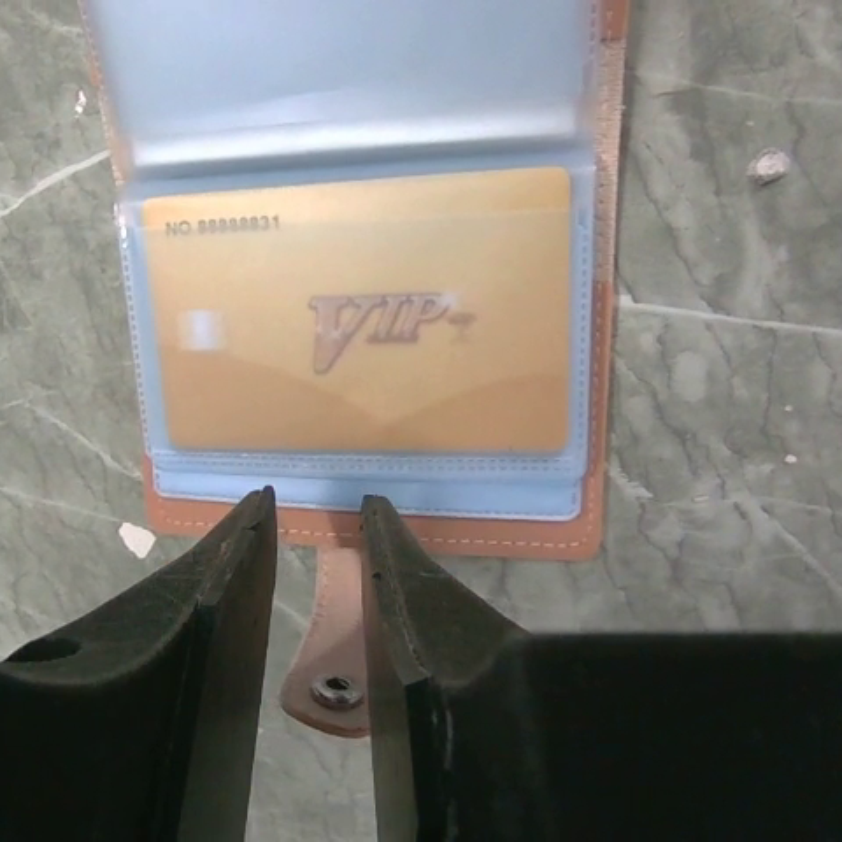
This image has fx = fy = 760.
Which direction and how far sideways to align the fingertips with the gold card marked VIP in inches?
Roughly 0.4 inches to the right.
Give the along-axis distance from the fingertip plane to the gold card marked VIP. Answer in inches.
The gold card marked VIP is 1.4 inches ahead.
